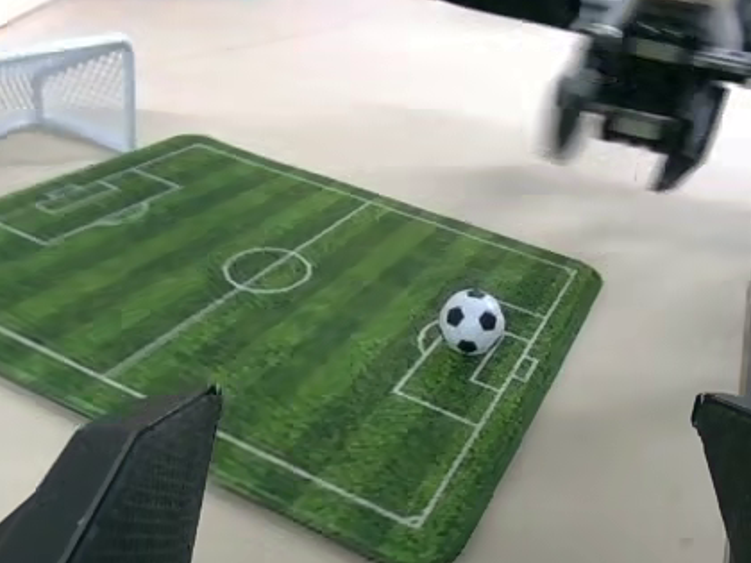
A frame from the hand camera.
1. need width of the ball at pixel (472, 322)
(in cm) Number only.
2.3
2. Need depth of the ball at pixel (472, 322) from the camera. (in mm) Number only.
242
